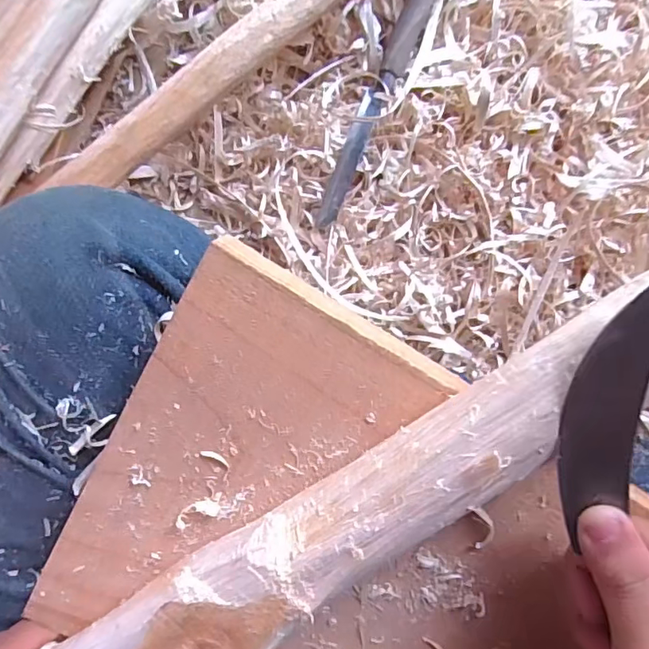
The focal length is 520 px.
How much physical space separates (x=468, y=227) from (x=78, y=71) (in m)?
0.302

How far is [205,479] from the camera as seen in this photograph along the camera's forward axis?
22.0cm

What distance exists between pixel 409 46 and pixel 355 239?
153 millimetres

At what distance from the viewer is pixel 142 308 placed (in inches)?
9.26

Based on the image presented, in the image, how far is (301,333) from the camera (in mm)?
203

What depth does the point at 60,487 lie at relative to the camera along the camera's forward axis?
0.815 feet

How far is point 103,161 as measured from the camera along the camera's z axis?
1.196 ft

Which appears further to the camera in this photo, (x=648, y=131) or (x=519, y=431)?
(x=648, y=131)

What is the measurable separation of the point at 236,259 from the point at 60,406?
0.360 feet

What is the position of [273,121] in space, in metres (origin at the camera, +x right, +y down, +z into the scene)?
(-0.041, -0.162, 0.444)

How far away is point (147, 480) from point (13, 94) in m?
0.269

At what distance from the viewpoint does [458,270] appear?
43.4 cm

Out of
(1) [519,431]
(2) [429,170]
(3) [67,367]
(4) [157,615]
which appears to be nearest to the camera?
(1) [519,431]

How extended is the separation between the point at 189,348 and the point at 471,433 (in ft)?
0.365

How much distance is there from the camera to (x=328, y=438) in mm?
214

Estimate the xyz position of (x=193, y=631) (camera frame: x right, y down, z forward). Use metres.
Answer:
(-0.053, 0.124, 0.200)

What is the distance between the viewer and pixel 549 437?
0.585 ft

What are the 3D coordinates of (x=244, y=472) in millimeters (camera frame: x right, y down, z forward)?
(-34, 63, 219)

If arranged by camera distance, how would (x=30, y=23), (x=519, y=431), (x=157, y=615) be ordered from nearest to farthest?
1. (x=519, y=431)
2. (x=157, y=615)
3. (x=30, y=23)

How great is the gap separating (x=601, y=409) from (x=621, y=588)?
62mm

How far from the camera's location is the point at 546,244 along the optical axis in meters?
0.430

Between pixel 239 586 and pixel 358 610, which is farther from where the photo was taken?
pixel 358 610

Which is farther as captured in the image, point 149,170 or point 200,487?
point 149,170
